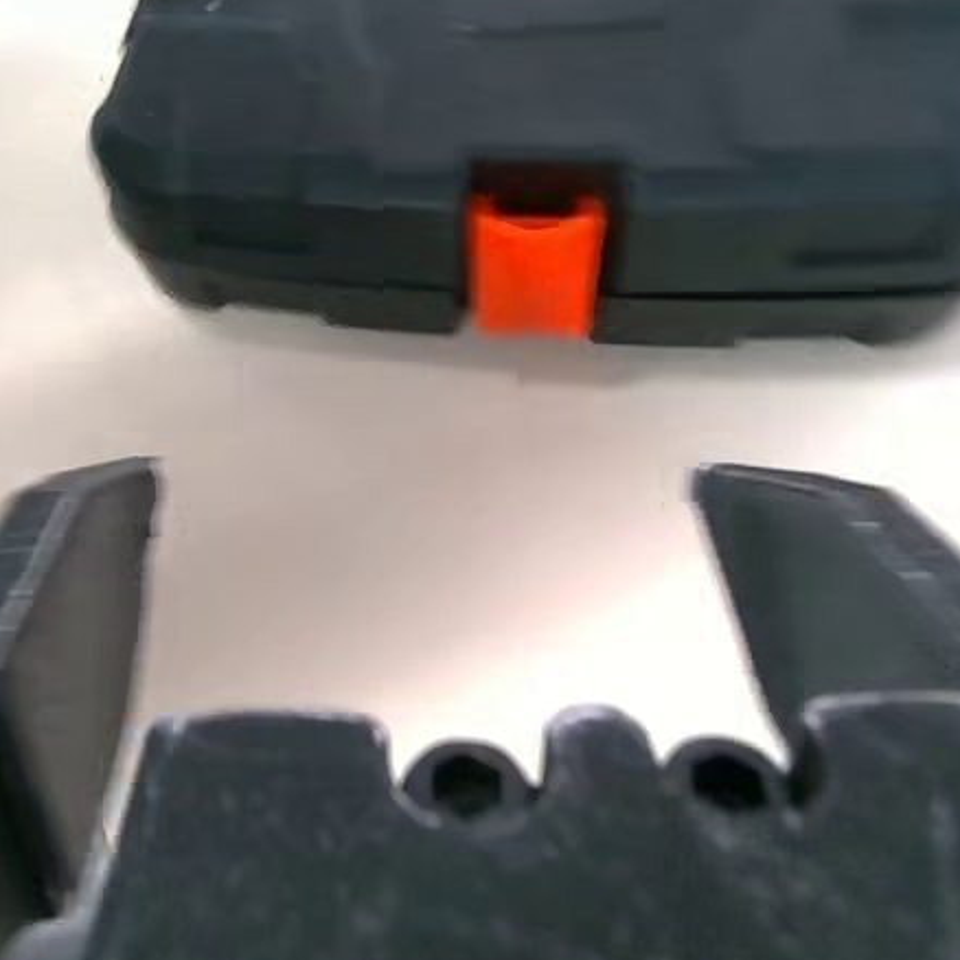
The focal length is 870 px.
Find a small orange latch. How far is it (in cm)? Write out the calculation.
Position in the image: (538, 264)
Edge pixels: (469, 264), (598, 266)
Size in pixels = sqrt((598 - 469)**2 + (266 - 264)**2) = 129 px
Physical size ~ 3.0 cm
Depth = focal length * physical size / size in pixels = 870 * 3.0 / 129 = 20.2 cm
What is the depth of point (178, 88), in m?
0.225
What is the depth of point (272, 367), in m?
0.242
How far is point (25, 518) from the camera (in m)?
0.079
